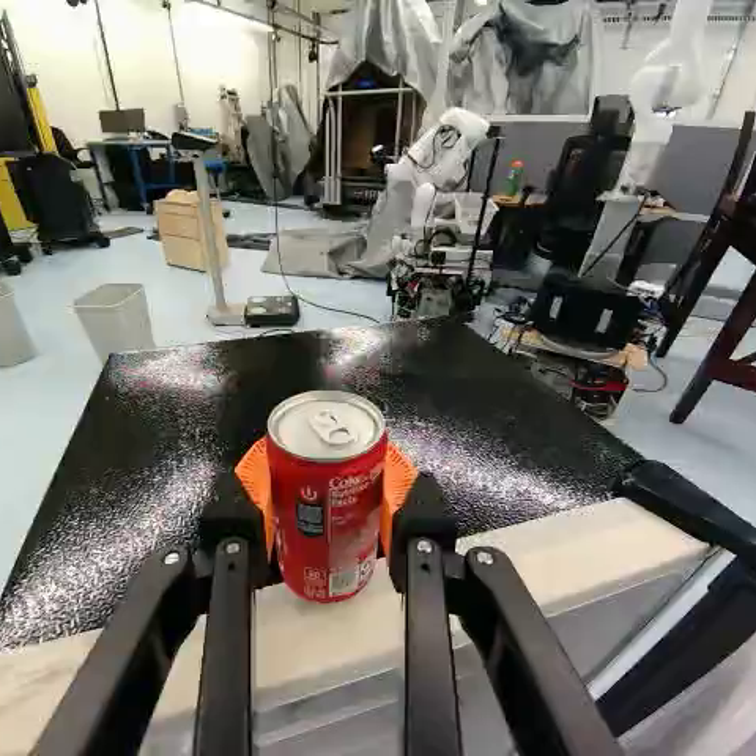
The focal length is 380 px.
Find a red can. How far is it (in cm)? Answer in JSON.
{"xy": [325, 433], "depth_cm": 16.9}
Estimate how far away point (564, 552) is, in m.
0.239
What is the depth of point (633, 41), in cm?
529.8
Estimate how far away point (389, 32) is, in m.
3.956
